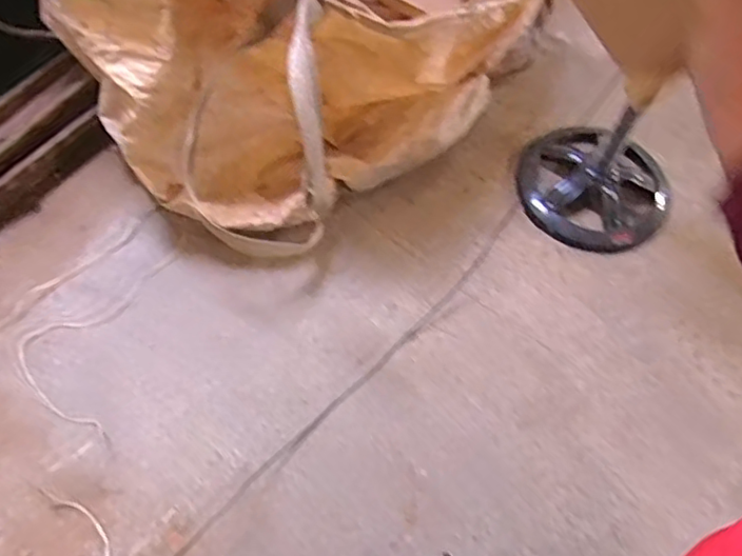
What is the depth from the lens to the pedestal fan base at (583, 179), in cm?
164.4
